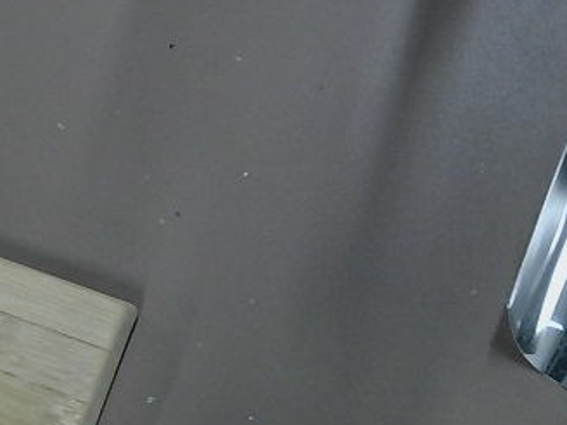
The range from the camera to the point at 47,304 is 33.3cm.
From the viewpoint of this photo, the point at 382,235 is 33.6cm away.
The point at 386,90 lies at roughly 34.9cm from the camera.
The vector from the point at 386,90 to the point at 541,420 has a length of 15.4cm.
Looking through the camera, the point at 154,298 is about 34.5cm away.
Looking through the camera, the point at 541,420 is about 30.9cm away.
